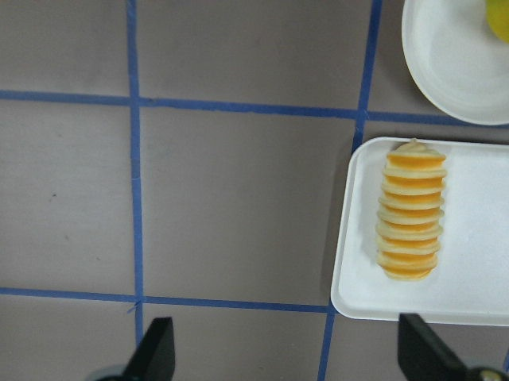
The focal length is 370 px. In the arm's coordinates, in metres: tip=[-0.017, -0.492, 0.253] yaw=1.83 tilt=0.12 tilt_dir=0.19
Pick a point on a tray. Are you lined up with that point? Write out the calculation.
Tray: at (465, 291)
Spot straight below the gripper: (268, 188)
Offset right in the image ≈ 0.235 m
Offset up in the image ≈ -0.135 m
Image right, in the arm's axes = (cos(yaw), sin(yaw)) = (cos(1.83), sin(1.83)) = (-0.256, 0.967)
Image up, in the arm's axes = (-sin(yaw), cos(yaw)) = (-0.967, -0.256)
Move = offset right · image right + offset up · image up = 0.235 · (-0.256, 0.967) + (-0.135) · (-0.967, -0.256) = (0.070, 0.262) m
New position = tip + move = (-0.017, -0.492) + (0.070, 0.262) = (0.053, -0.230) m
Length of the move = √(0.070² + 0.262²) = 0.271 m
Lined up (within 0.02 m)? 0.271 ≥ 0.02, so no
